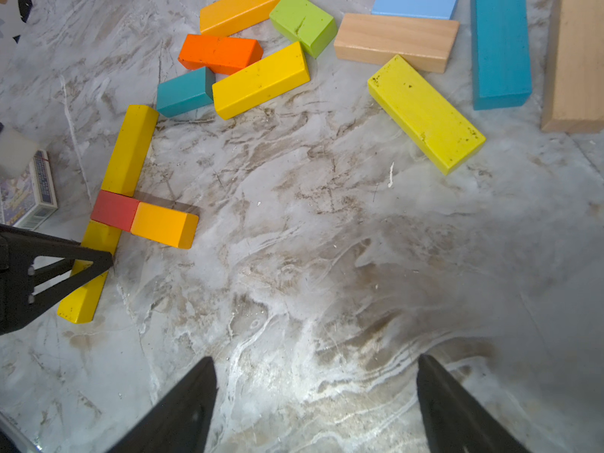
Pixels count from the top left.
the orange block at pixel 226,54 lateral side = left
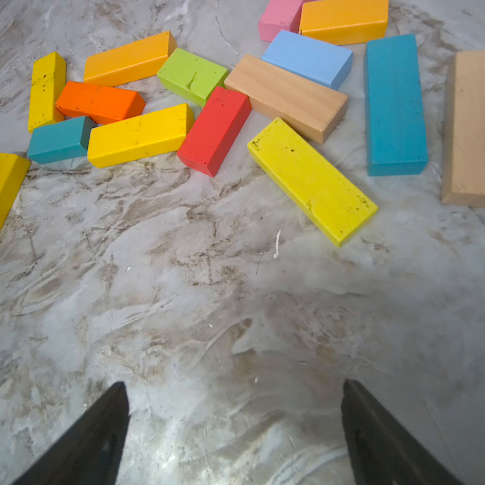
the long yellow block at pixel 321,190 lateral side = right
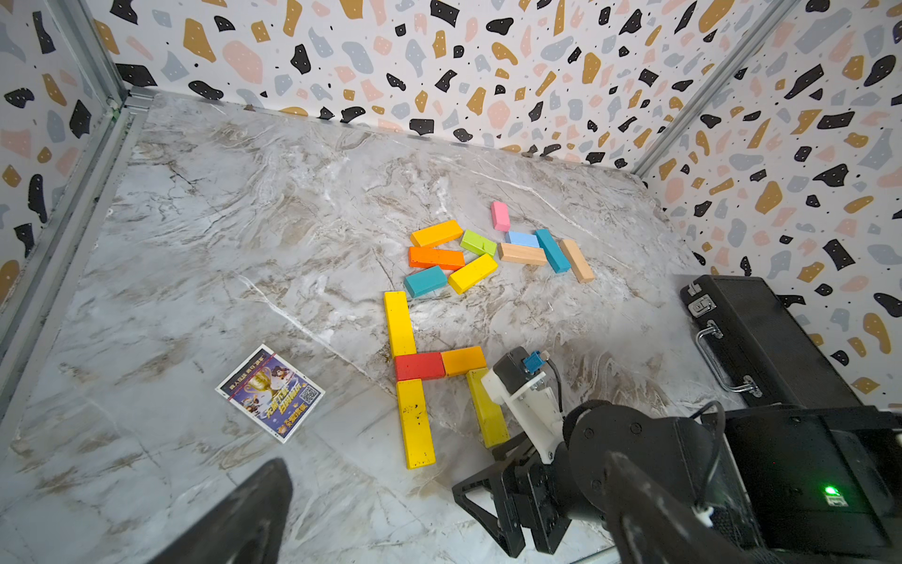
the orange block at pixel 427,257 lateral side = left
